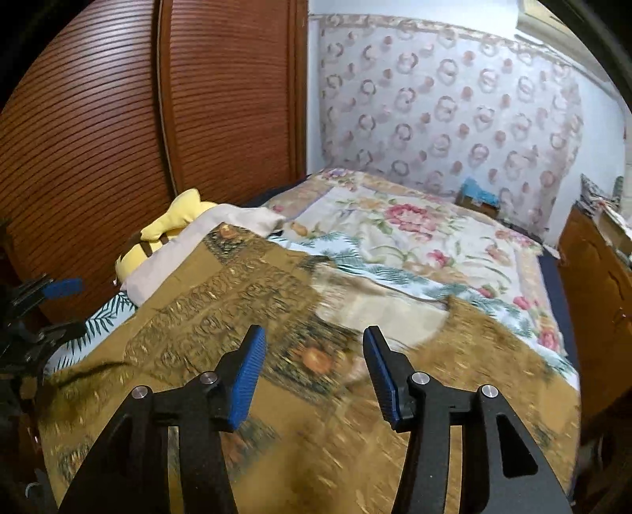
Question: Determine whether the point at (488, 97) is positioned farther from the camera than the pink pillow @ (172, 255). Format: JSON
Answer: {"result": true}

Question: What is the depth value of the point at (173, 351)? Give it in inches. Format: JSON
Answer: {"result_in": 8.4}

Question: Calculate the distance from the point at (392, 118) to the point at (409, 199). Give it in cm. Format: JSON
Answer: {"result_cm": 90.8}

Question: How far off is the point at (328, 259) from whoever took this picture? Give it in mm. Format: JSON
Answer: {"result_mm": 326}

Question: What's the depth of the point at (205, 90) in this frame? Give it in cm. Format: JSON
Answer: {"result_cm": 63.0}

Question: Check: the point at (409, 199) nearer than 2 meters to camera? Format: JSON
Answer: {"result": true}

